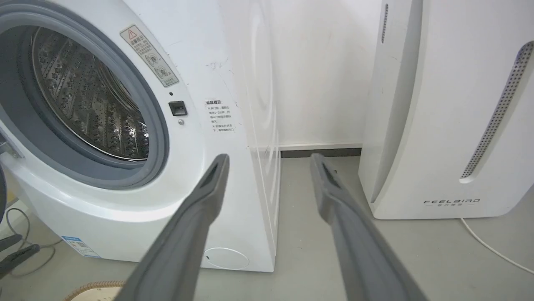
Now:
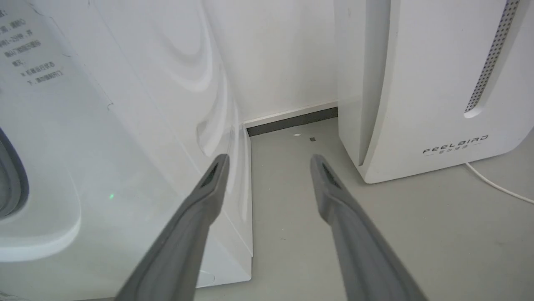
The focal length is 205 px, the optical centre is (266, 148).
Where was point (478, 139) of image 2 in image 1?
[471, 200]
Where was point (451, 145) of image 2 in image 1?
[448, 201]
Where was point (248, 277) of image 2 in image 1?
[272, 270]
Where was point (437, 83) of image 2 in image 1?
[439, 154]
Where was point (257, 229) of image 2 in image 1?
[280, 236]
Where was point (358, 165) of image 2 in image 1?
[371, 202]
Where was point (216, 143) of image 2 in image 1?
[269, 164]
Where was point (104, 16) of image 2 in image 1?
[249, 99]
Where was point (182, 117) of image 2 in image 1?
[261, 149]
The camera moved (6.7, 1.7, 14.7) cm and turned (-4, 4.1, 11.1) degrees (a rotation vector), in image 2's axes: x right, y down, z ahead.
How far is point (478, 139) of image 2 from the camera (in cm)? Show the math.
Same point in image 1: (471, 200)
Lens distortion: too large to triangulate
Depth ~ 42.8 cm
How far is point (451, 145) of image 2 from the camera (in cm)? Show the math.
Same point in image 1: (448, 201)
Lens distortion: too large to triangulate
Depth ~ 43.6 cm
